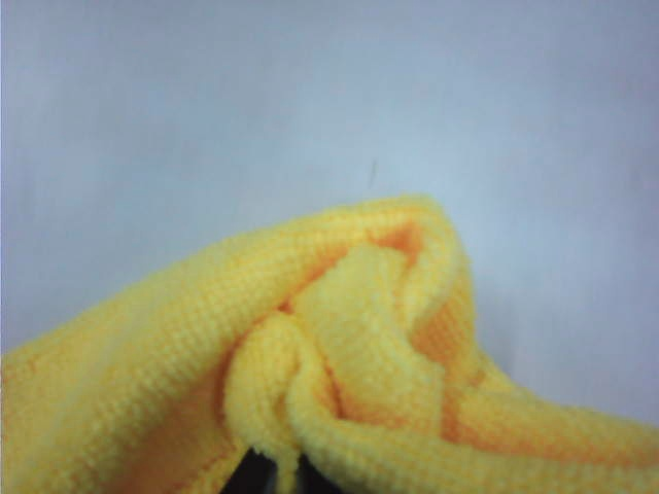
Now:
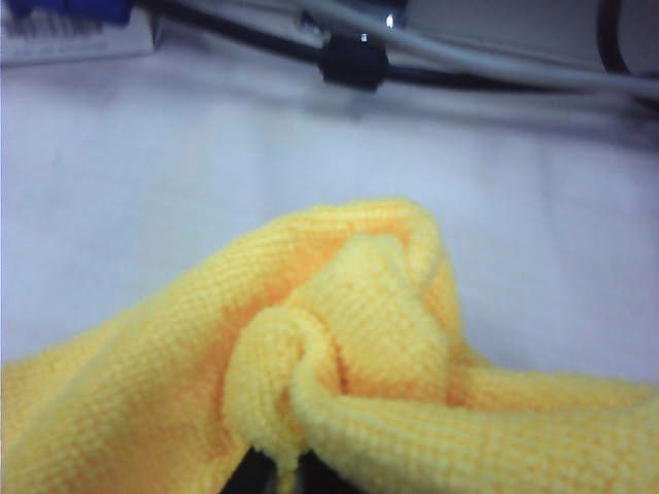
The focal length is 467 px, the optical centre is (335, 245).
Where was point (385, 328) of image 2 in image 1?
moved
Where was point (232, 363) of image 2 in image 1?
moved
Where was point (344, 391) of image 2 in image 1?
moved
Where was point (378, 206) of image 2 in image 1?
moved
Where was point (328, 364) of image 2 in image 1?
moved
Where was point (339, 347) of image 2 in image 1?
moved
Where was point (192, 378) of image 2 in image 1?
moved
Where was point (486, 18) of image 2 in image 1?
out of view
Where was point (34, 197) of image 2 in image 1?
out of view
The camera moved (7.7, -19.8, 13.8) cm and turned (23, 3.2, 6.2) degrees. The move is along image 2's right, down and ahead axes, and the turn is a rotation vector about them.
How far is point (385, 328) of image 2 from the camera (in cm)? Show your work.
Match in image 1: it moved, so can't triangulate
Depth ≈ 9.3 cm
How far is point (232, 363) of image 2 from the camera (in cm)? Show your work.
Match in image 1: it moved, so can't triangulate
Depth ≈ 9.7 cm
